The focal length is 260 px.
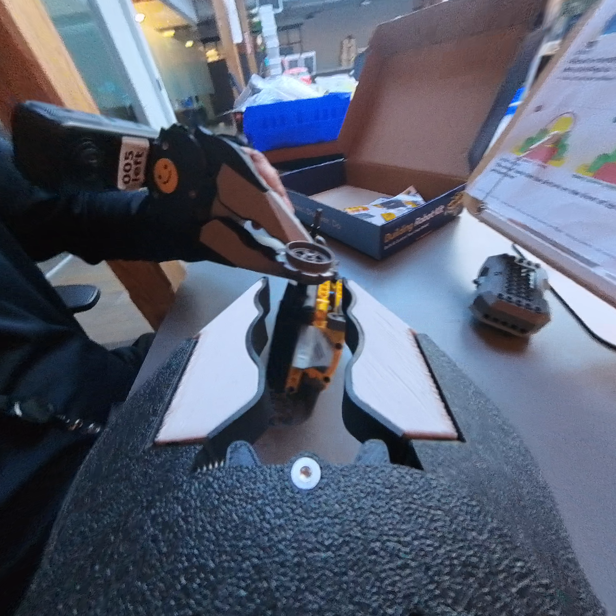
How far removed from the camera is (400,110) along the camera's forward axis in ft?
1.760

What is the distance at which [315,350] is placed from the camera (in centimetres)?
14.7

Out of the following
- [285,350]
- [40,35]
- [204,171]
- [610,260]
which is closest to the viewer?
[285,350]

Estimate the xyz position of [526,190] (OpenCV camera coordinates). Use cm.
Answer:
(24.4, -13.1, 29.0)

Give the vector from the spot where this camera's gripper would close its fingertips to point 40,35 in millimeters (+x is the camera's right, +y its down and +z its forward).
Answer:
(-660, -659, 486)

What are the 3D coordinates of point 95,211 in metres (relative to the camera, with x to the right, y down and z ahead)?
(-0.260, -0.118, 0.317)

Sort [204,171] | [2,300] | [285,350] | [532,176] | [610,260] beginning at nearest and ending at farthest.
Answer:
[285,350], [204,171], [610,260], [2,300], [532,176]

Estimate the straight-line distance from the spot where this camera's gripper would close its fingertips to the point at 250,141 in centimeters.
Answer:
71.6

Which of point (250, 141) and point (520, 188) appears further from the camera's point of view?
point (250, 141)

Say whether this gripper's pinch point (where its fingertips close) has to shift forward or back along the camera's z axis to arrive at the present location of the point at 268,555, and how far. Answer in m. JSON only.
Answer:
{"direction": "back", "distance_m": 0.111}

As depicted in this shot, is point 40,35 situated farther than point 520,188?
Yes

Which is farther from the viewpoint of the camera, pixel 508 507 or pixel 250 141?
pixel 250 141

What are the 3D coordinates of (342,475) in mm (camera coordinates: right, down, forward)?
(7, 33, 51)

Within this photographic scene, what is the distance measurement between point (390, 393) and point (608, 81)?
1.269 feet

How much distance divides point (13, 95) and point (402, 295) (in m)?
1.043

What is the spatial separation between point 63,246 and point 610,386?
24.03 inches

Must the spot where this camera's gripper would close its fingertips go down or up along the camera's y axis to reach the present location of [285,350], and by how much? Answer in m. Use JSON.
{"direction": "down", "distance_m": 0.040}

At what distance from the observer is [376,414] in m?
0.068

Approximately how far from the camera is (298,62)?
15.640 ft

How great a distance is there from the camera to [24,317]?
0.256 m

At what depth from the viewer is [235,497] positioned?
4.8 cm

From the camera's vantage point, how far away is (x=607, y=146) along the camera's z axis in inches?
9.25

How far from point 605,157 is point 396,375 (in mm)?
328

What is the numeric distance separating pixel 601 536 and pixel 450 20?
693 mm

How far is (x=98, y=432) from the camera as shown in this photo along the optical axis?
0.875 ft

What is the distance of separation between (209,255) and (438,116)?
1.703ft

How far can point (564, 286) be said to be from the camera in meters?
0.307
